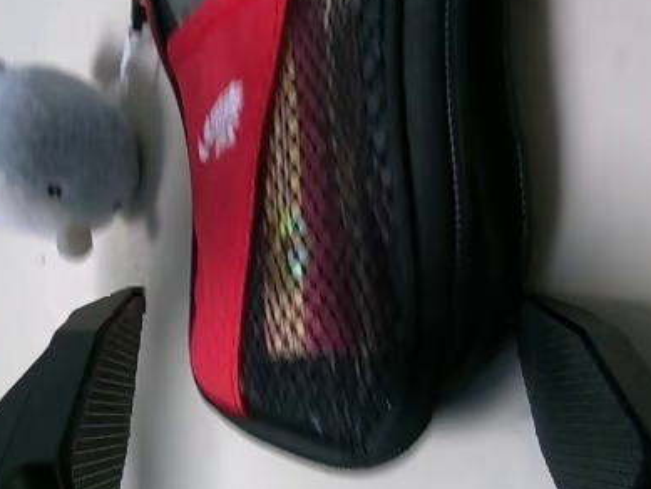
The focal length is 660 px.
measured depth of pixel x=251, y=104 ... 159 millimeters
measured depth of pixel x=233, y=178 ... 167 millimeters
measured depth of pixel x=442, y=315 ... 125 millimeters
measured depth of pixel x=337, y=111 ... 135 millimeters
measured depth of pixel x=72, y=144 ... 250 millimeters
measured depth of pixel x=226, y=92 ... 171 millimeters
